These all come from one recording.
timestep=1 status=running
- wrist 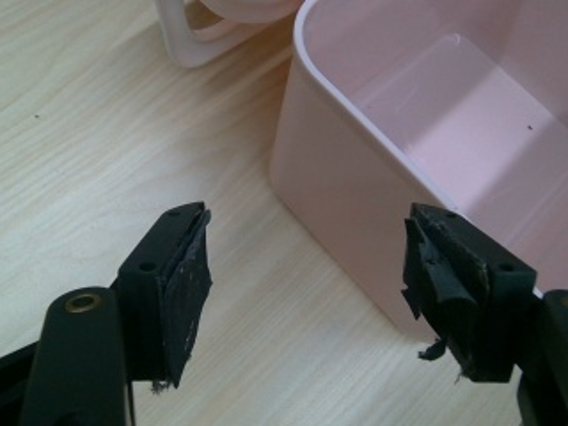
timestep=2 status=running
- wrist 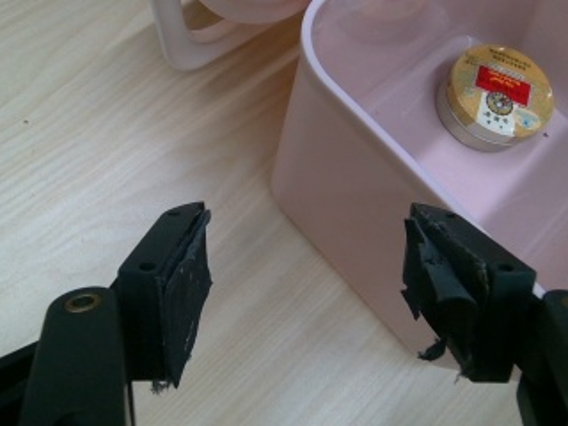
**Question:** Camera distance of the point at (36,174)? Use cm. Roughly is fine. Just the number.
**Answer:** 22

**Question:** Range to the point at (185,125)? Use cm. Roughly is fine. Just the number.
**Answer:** 24

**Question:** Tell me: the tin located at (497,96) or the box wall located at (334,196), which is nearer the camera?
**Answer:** box wall

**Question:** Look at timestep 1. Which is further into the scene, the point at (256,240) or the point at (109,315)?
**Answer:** point at (256,240)

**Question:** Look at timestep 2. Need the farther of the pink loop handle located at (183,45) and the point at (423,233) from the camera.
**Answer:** pink loop handle located at (183,45)

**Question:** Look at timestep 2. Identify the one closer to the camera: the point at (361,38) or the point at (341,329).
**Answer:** point at (341,329)

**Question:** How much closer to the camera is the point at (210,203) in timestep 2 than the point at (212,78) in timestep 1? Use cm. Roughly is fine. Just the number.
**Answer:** 4

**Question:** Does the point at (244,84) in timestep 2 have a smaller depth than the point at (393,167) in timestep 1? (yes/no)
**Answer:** No

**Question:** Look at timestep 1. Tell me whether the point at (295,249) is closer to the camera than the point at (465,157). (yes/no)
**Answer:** Yes

